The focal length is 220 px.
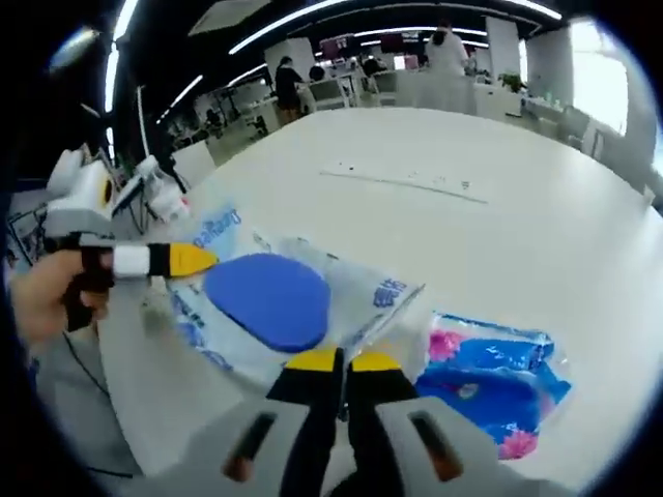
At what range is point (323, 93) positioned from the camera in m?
2.189

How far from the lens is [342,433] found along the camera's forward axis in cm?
11.7

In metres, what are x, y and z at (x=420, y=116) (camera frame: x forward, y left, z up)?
(0.582, -0.260, 0.447)

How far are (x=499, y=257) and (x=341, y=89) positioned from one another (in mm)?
2777

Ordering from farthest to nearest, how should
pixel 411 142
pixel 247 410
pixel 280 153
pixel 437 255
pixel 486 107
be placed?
pixel 486 107 → pixel 280 153 → pixel 411 142 → pixel 437 255 → pixel 247 410

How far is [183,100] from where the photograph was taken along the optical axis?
136.42 inches

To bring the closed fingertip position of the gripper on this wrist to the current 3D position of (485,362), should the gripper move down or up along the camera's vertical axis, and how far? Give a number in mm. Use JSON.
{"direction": "down", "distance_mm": 30}

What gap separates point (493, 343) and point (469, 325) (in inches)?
1.10

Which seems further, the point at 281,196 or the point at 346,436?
the point at 281,196

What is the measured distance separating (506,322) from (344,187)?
28.7 centimetres

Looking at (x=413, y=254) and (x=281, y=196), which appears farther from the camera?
(x=281, y=196)

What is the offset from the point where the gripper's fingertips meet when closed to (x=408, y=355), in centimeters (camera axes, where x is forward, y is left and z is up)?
(2.4, -4.2, -2.7)

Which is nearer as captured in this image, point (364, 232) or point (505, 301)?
point (505, 301)

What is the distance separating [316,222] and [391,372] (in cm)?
22.9

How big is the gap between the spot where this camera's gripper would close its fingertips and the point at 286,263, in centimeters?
8.6

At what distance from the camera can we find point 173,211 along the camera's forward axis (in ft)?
0.817

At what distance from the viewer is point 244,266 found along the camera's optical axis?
17.6 centimetres

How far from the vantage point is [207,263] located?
0.165 m

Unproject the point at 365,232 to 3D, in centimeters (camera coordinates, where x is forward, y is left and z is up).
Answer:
(25.4, -2.8, 2.3)

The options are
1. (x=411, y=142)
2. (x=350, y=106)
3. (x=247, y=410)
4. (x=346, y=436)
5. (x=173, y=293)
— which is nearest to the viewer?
(x=247, y=410)

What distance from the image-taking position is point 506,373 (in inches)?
3.77

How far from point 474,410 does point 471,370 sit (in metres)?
0.043

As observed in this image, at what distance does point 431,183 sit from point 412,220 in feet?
0.311

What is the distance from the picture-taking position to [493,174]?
29.6cm

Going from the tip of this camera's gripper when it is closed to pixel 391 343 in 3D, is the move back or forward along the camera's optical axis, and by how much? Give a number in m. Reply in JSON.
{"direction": "forward", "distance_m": 0.035}

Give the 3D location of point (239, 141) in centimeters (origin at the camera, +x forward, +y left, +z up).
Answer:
(398.4, 224.7, 244.9)

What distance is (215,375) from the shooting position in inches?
6.36
